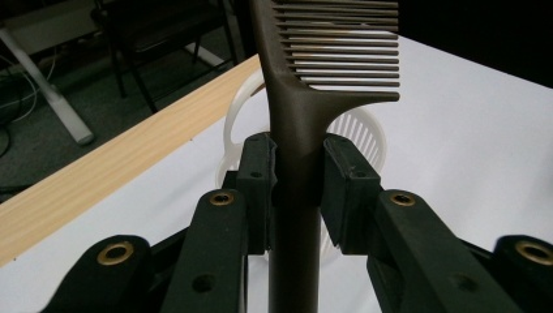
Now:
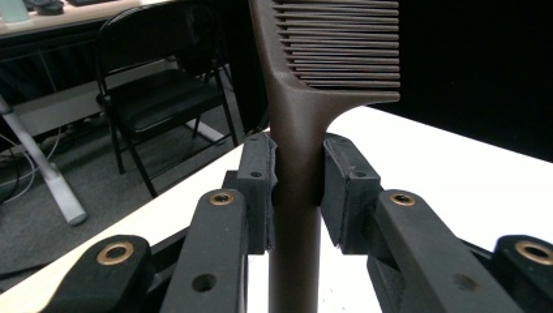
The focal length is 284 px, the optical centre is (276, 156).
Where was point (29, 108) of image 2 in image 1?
[20, 23]
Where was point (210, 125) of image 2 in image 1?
[210, 50]
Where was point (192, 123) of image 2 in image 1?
[191, 47]
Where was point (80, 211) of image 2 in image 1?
[87, 132]
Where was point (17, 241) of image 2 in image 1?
[32, 158]
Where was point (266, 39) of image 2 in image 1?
moved
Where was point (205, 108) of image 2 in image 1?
[205, 31]
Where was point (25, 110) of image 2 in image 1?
[17, 25]
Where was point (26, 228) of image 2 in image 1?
[38, 147]
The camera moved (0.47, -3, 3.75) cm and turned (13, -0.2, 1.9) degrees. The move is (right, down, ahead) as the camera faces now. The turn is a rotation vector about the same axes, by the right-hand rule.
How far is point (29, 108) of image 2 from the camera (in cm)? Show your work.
In image 1: (20, 23)
Lens distortion: small
Without the rotation = (20, 23) rotated by (-13, 0.2, -1.9) degrees = (37, 103)
Disparity in x = 37 - 29 = 8 px, too small to triangulate
Depth by eye ≈ 118.9 cm
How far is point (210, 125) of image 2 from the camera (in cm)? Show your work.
In image 1: (210, 50)
Lens distortion: small
Without the rotation = (210, 50) rotated by (-13, 0.2, -1.9) degrees = (212, 121)
Disparity in y = 121 - 125 = -4 px, too small to triangulate
Depth by eye ≈ 169.3 cm
